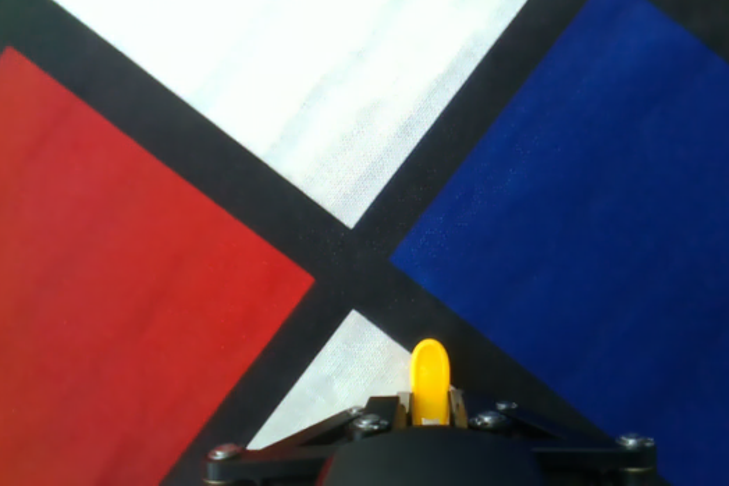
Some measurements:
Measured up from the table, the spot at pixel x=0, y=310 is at 0.0cm.
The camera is 27.5cm above the table.
